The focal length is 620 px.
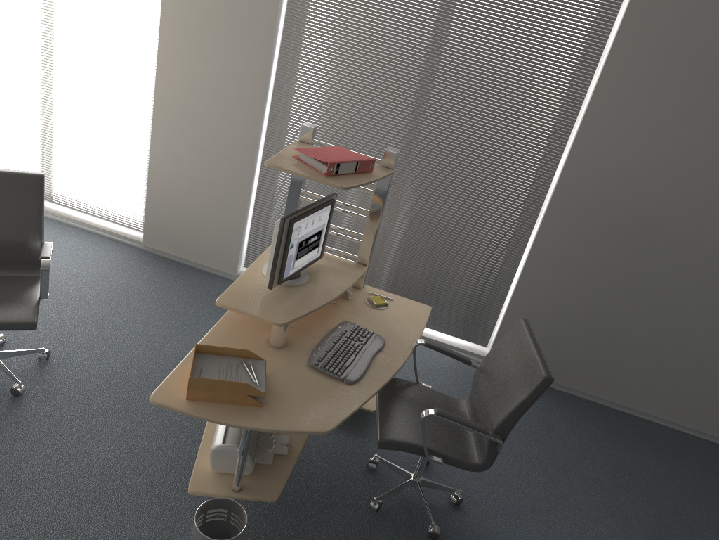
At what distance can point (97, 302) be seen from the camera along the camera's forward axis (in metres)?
4.16

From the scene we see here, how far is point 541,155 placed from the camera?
13.0 ft

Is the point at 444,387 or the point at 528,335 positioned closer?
the point at 528,335

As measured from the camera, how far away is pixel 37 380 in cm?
341

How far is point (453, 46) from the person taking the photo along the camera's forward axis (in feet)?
12.6

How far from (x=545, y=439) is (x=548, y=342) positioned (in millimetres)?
732

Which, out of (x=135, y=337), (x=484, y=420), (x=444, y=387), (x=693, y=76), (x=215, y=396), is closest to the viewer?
(x=215, y=396)

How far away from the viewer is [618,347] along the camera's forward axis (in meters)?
4.30

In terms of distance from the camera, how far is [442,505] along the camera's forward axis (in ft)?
10.8

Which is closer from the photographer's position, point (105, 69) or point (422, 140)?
point (422, 140)

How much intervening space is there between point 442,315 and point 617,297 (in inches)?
47.6

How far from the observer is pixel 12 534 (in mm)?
2608

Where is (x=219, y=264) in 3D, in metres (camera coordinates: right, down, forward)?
(-1.08, -0.04, 4.81)

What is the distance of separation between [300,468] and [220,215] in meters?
2.11

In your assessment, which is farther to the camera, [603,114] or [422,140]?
[422,140]

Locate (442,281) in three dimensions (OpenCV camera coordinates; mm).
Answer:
(600, 84, 4490)

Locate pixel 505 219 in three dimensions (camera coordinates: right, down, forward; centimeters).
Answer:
(99, -34, 420)

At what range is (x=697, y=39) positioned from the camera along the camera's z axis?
345 centimetres

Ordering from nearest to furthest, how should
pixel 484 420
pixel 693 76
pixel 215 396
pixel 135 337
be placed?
pixel 215 396 → pixel 484 420 → pixel 693 76 → pixel 135 337

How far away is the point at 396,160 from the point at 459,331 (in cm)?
179

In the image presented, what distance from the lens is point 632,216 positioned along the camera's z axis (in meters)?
3.92

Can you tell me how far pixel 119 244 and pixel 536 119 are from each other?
3.23 metres

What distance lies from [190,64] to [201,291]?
1.59m
